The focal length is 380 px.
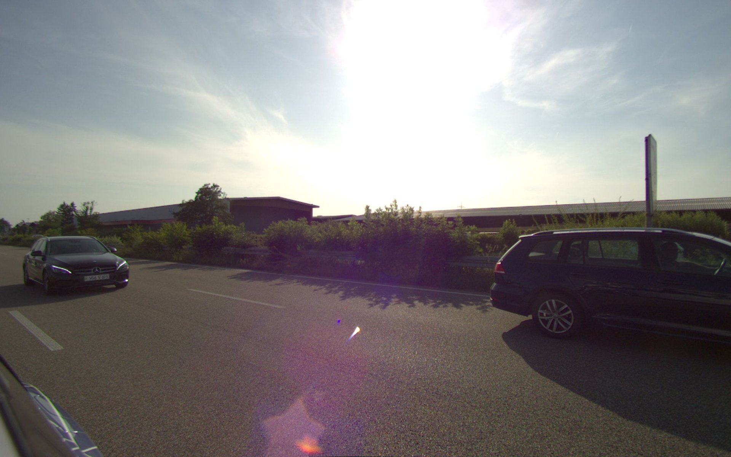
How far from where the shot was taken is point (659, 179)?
8.16 metres

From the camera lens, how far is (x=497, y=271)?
18.4 feet

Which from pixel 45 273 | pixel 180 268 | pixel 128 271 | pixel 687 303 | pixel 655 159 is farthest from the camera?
pixel 180 268

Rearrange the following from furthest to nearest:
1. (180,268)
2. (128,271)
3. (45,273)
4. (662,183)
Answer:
1. (180,268)
2. (128,271)
3. (45,273)
4. (662,183)

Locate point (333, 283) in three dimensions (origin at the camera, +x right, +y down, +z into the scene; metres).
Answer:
(-0.75, 1.58, 10.85)

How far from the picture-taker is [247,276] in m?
13.2

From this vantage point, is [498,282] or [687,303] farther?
[498,282]

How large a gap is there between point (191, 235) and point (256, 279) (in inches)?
348

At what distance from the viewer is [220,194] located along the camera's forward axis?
65.9m

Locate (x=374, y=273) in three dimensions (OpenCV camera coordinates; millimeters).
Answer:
(439, 1400, 11798)

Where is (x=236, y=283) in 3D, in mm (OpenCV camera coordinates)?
(-3640, 1628, 11196)

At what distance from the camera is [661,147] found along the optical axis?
8.32 meters

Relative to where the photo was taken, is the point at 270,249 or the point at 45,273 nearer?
the point at 45,273

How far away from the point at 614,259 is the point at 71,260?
13.1 metres

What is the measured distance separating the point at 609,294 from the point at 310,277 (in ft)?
30.1

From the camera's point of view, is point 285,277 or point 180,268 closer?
point 285,277

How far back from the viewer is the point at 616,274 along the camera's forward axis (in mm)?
4740

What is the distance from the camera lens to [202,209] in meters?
63.2

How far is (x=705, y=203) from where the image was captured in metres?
51.0

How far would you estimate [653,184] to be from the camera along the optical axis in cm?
805

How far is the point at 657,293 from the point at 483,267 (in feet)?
6.86

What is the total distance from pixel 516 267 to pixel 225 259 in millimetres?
15112

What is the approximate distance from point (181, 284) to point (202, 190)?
59.3 metres
